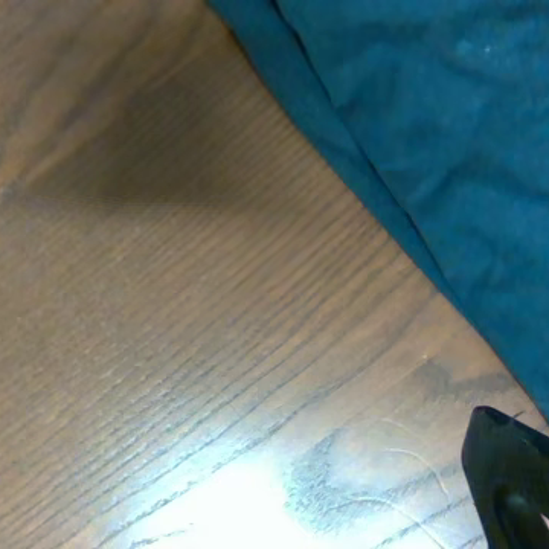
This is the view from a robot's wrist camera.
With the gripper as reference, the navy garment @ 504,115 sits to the right.
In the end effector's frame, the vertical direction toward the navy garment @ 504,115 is up.
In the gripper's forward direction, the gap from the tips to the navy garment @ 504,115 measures 16.8 centimetres.
